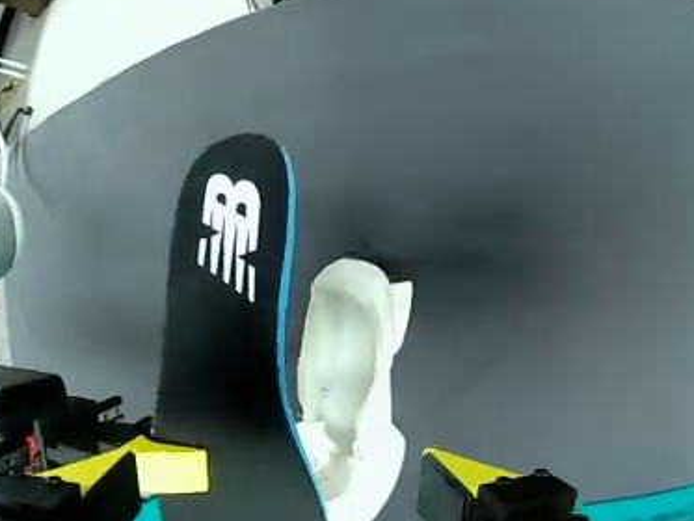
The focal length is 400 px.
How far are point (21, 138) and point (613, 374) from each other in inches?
43.77

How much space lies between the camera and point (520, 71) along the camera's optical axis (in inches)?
14.87

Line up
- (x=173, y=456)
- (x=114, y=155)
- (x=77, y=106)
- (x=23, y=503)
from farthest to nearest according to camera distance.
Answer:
(x=77, y=106) → (x=114, y=155) → (x=173, y=456) → (x=23, y=503)

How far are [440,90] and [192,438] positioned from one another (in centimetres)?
40.5

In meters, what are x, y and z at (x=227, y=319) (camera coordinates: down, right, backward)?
(0.024, -0.049, -0.157)

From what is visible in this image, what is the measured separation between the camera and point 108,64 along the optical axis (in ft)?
5.211

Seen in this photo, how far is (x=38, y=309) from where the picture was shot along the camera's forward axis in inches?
22.37

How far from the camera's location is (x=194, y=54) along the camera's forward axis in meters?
0.494

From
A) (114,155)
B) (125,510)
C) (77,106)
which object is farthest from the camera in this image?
(77,106)

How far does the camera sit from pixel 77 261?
0.537 meters

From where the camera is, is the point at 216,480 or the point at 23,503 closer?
the point at 23,503

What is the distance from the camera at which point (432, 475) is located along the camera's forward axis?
0.088 m

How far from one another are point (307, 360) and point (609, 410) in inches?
13.04

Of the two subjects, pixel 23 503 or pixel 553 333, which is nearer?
pixel 23 503

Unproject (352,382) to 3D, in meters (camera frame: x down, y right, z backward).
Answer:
(0.109, 0.007, -0.343)

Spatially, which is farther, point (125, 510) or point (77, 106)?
point (77, 106)

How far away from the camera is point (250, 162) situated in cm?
16.8

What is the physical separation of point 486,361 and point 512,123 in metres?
0.249

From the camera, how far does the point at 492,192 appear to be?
383mm

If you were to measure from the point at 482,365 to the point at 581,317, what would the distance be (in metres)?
0.118

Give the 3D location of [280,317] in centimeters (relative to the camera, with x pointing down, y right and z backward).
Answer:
(2.2, -2.6, -15.2)

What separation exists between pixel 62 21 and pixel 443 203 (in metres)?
2.929

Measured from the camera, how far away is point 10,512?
0.044m
